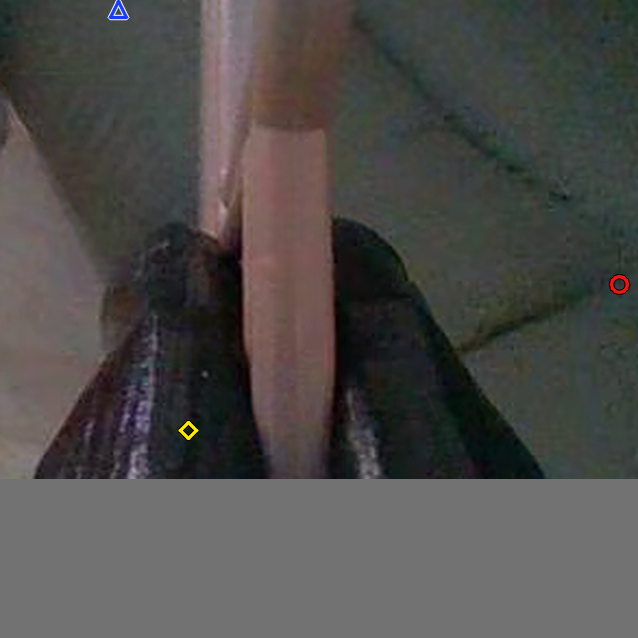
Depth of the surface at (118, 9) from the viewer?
55.9 centimetres
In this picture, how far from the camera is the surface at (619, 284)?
51.5 centimetres
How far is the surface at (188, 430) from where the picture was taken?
6.1 centimetres
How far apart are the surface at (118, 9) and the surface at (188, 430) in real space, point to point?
53.8 centimetres
